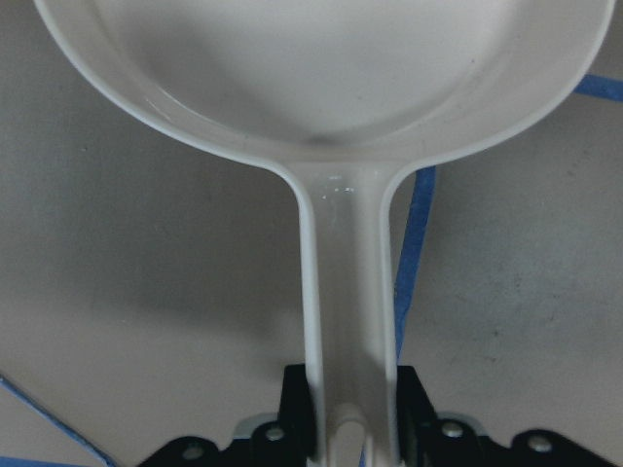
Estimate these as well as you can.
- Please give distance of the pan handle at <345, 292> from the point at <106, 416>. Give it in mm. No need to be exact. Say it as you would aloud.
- one hundred sixty-two millimetres
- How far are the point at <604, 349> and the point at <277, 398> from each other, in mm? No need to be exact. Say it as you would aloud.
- one hundred seventy-six millimetres
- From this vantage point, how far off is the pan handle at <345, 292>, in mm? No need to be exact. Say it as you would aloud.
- one hundred forty-seven millimetres
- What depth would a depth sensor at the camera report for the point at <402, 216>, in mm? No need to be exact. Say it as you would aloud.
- two hundred twenty-five millimetres
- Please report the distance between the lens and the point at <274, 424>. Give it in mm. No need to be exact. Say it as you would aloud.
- one hundred fifteen millimetres
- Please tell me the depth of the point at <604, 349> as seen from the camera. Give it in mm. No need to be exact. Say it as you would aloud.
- two hundred forty-one millimetres
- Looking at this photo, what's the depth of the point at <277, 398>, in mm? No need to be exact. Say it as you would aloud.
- two hundred thirty-four millimetres
